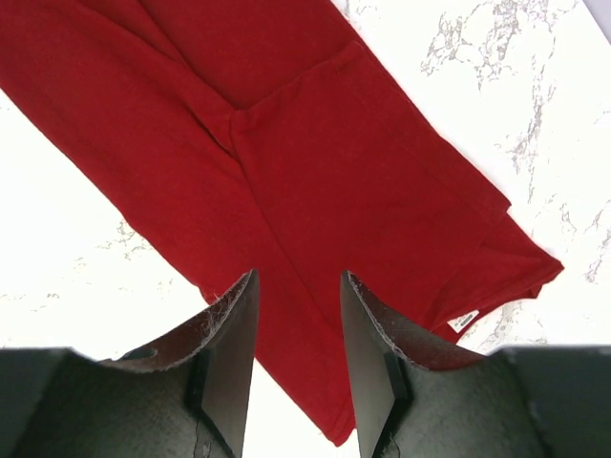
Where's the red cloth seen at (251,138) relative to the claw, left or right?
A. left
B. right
A
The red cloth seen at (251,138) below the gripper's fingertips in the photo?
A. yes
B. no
B
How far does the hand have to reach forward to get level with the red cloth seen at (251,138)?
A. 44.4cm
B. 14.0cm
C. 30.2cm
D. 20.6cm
B
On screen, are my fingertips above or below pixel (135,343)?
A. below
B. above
B
